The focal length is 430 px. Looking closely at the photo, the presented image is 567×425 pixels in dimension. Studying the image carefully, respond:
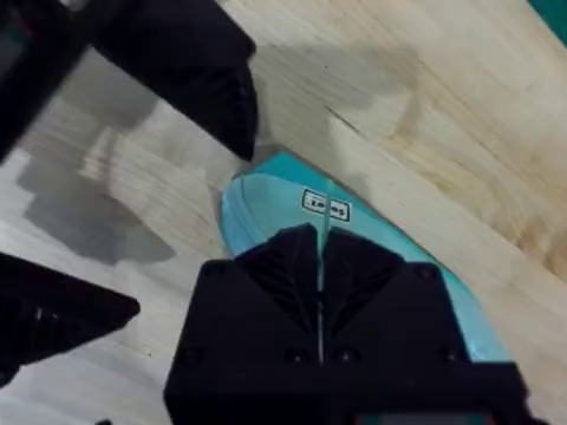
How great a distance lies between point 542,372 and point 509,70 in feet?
0.913

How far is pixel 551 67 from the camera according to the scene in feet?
1.019

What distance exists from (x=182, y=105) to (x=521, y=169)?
0.273m

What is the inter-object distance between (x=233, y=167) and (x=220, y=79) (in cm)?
12.4

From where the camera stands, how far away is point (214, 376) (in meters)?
0.123

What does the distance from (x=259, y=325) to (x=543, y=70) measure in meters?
0.302

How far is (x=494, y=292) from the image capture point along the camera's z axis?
1.172 feet

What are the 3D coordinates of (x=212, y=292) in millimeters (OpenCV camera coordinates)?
(-25, 28, 156)

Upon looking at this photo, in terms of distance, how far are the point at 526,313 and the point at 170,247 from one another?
0.305 m

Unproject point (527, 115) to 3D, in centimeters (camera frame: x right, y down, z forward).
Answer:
(18.8, -7.5, 31.8)

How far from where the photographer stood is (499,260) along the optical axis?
35.0 cm

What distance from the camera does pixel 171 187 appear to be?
302 millimetres

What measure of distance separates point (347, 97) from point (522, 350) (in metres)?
0.280

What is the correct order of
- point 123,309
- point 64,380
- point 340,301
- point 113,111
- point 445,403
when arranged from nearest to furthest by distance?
point 445,403
point 340,301
point 123,309
point 113,111
point 64,380

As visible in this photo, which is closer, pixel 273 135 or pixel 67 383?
pixel 273 135

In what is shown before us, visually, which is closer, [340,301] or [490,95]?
[340,301]

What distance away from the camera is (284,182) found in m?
0.252

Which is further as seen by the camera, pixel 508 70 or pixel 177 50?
pixel 508 70

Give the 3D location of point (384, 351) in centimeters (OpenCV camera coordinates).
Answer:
(3.0, 4.2, 12.8)

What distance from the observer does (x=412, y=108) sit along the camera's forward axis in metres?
0.307

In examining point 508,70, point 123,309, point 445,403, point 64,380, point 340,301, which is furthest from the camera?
point 64,380

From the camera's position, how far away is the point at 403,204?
326 millimetres

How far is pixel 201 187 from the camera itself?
0.304 m
